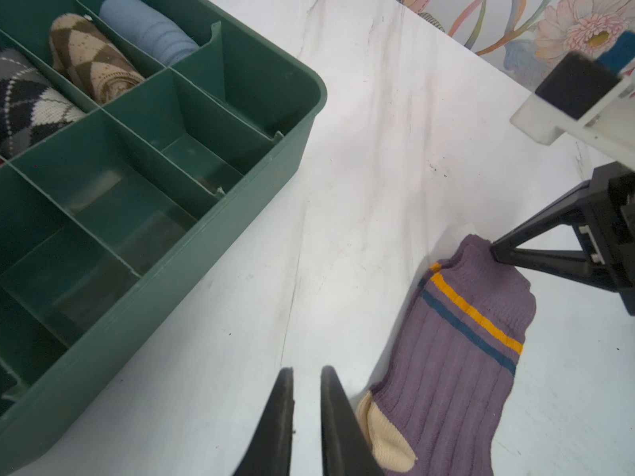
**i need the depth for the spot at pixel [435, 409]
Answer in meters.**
The camera is 0.206 m from the spot at pixel [435, 409].

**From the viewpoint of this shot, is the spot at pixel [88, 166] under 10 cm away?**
No.

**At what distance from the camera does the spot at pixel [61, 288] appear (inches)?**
I'd estimate 7.3 in.

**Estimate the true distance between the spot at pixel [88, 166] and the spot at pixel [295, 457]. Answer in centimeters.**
About 24.1 cm apart.

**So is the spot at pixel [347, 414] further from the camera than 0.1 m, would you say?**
No.

